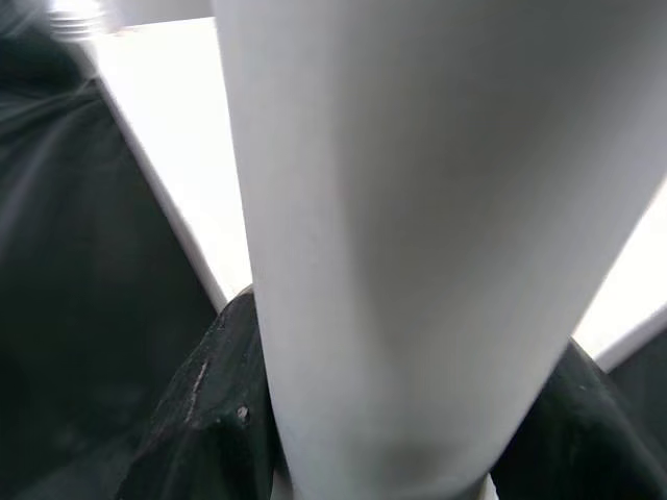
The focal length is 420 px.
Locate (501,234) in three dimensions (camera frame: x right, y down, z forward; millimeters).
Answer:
(19, -1, 47)

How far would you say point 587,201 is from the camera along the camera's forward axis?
0.047 metres

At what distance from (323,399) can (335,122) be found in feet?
0.117

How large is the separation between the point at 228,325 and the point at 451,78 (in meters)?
0.049

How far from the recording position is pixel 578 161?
4.4 cm

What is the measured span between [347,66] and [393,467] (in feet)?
0.169

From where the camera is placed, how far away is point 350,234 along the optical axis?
0.163ft

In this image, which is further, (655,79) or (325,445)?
(325,445)

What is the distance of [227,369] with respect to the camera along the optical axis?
6.0 cm

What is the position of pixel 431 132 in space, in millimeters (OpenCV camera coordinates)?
(10, -11, 42)

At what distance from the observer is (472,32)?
37 millimetres

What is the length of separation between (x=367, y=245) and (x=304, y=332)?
0.048ft

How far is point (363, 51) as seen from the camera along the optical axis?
0.039m

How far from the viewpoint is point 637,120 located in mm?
41

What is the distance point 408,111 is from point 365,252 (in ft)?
0.055

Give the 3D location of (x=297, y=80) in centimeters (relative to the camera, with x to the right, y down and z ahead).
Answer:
(-0.4, -1.6, 4.1)

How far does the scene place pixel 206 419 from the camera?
5.5cm

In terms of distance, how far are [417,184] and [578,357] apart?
1.54 inches

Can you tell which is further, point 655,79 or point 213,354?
point 213,354

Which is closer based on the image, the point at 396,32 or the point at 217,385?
the point at 396,32

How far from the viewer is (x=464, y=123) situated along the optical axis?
0.041 metres
